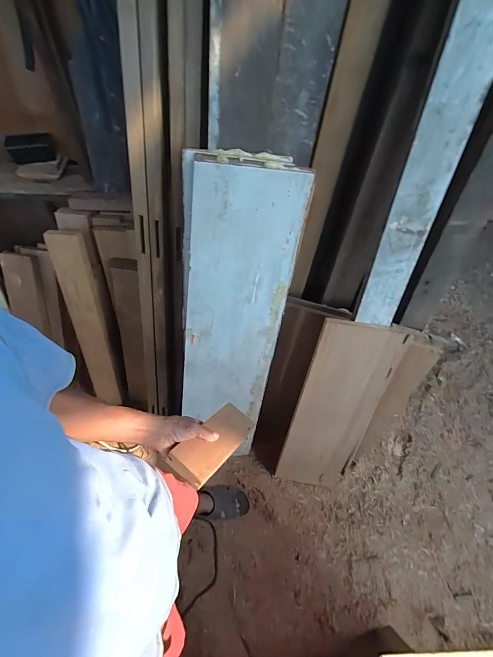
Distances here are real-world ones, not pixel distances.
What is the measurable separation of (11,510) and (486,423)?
1.927 m

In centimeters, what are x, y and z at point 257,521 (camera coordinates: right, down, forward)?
(4.2, 77.3, 123.8)

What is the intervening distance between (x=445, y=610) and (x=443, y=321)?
1.438 m

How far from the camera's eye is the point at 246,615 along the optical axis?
42.18 inches

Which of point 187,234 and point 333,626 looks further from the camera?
point 333,626

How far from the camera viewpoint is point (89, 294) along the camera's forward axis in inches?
41.93

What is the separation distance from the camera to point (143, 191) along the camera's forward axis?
75.3 centimetres

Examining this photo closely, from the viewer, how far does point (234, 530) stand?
1.224 m

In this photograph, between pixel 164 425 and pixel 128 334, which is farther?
pixel 128 334

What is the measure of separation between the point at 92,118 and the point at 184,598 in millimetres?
1594

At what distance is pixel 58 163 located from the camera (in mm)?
1033

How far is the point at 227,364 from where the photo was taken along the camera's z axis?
3.308 feet

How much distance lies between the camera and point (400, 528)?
4.162ft

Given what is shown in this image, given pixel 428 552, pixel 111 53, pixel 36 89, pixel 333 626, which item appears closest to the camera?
pixel 111 53

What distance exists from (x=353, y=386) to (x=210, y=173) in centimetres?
76.2

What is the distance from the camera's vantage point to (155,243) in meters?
0.835

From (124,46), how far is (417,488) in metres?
1.754

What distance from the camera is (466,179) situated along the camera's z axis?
694 millimetres

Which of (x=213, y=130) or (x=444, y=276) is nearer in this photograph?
(x=213, y=130)

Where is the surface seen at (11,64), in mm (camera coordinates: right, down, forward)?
(-659, -741, 870)

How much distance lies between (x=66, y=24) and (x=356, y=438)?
4.943ft

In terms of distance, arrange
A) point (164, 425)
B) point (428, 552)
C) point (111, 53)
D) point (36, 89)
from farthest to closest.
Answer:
point (428, 552)
point (36, 89)
point (111, 53)
point (164, 425)

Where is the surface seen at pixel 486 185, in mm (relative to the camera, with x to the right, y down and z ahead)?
(544, -323, 702)
